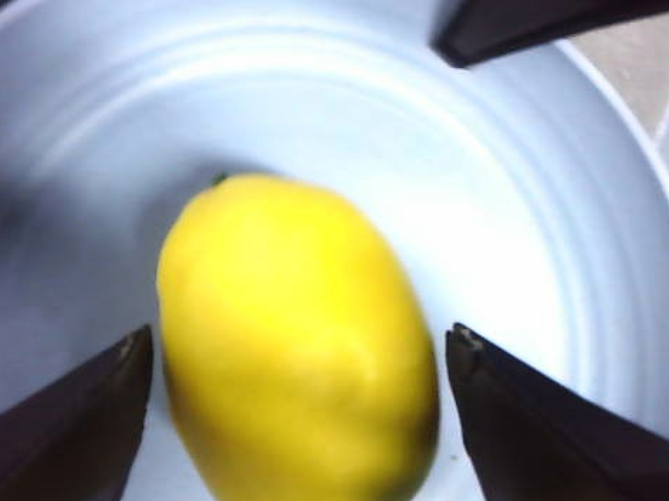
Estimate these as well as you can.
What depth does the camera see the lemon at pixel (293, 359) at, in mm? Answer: 113
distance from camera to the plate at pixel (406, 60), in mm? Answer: 194
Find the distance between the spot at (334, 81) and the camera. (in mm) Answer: 199
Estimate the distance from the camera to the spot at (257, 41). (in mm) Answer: 192
